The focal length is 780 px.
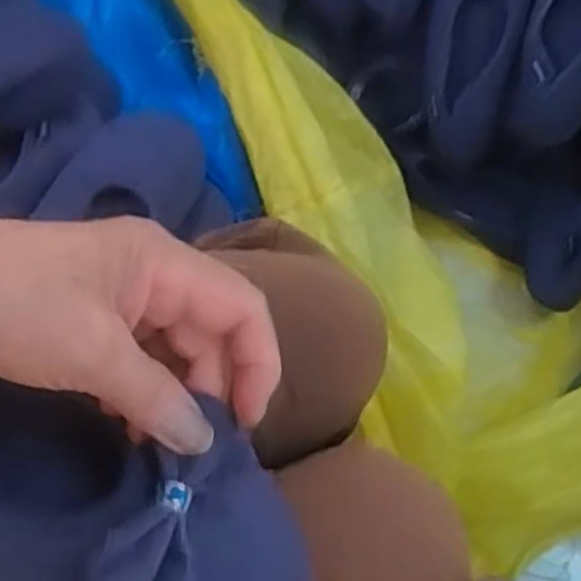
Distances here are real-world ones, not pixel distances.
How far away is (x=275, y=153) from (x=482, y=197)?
0.942ft

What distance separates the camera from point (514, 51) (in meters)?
0.828

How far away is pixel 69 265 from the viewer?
0.256 metres

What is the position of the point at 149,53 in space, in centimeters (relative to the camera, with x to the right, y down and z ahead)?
(-14.1, -23.6, 76.4)

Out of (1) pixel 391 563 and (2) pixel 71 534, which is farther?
(1) pixel 391 563

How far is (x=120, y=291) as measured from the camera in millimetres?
265

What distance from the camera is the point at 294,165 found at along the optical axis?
0.714 meters

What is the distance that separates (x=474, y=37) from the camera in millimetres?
828

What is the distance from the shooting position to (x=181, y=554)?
10.64 inches

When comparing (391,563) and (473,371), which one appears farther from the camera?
(473,371)

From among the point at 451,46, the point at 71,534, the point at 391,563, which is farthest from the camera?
the point at 451,46

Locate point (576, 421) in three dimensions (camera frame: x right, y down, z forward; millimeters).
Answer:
(256, 118, 708)

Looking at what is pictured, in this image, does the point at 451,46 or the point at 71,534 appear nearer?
the point at 71,534

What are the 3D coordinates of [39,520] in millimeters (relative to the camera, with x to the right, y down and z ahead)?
(-91, 84, 279)

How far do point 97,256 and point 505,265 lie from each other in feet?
2.353

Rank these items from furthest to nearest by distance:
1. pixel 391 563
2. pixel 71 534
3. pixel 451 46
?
pixel 451 46, pixel 391 563, pixel 71 534

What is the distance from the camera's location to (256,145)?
71.8 cm

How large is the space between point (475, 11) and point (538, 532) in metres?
0.531

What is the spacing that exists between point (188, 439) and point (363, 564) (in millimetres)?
101

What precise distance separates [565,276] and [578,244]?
0.125 feet

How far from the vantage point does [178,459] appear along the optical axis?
287 millimetres

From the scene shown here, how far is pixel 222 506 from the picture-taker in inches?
11.31

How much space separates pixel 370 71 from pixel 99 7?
30.3cm
